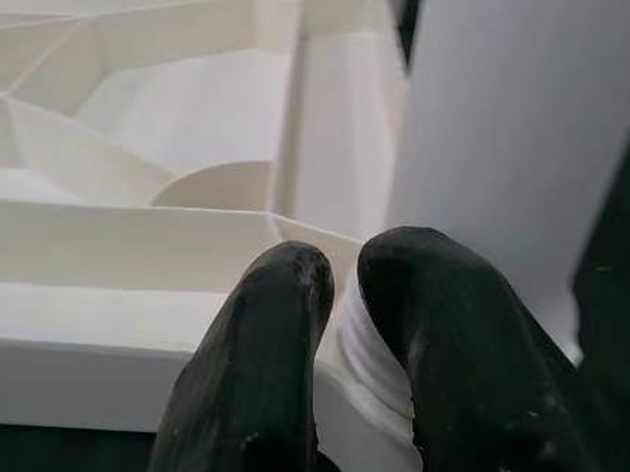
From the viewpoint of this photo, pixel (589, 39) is 73 mm away.
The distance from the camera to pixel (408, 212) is 99 mm.
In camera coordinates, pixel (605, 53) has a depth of 74 mm.
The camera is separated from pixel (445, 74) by 83 mm.
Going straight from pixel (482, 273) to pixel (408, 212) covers 25 mm.
